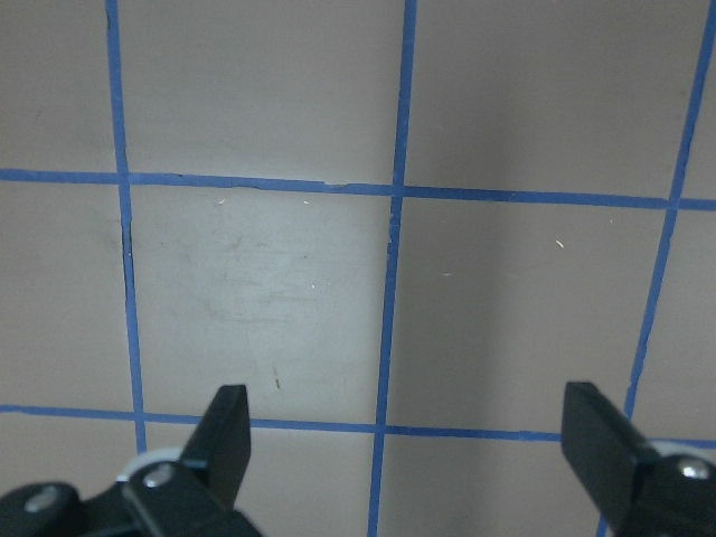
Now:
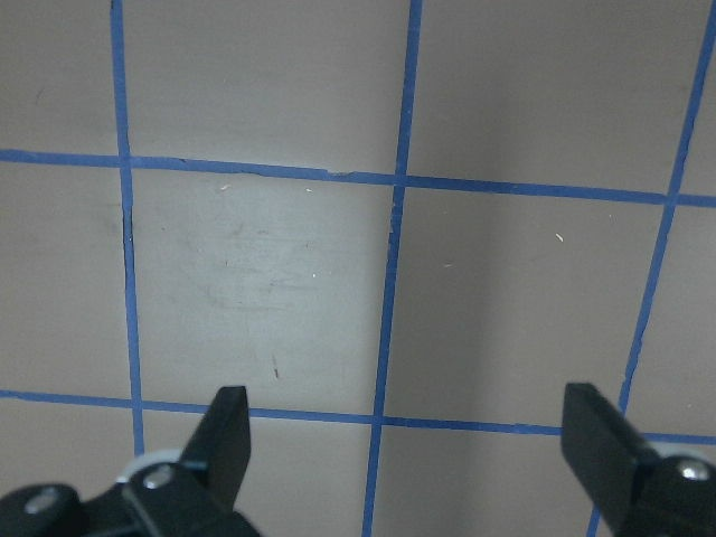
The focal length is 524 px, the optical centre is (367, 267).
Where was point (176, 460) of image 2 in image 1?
on the gripper
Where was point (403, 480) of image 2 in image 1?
[407, 489]
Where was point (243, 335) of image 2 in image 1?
[244, 347]
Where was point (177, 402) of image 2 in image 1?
[180, 414]
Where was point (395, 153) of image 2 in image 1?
[392, 164]
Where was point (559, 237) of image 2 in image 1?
[560, 244]
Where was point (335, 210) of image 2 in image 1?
[333, 222]
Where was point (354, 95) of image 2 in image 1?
[349, 107]
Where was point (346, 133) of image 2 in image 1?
[342, 145]
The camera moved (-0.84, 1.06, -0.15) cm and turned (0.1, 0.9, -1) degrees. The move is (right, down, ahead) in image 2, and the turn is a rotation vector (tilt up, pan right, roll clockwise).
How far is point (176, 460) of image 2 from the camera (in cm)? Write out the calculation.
In image 1: it moves with the camera, so can't triangulate
Depth by eye ~ 10.8 cm
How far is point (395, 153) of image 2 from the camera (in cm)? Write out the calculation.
In image 1: (392, 164)
Lens distortion: small
With the camera's turn undone = (392, 164) rotated by (-0.1, -0.9, 1) degrees = (386, 165)
Disparity in y = 165 - 153 = 12 px
Pixels from centre = 165 - 267 = -102 px
Depth = (focal length * move down - pixels from centre * move ahead) / disparity = (524 * 1.06 - (-102) * (-0.15)) / 12 = (555.44 - 15.3) / 12 = 540.14 / 12 = 45.0 cm
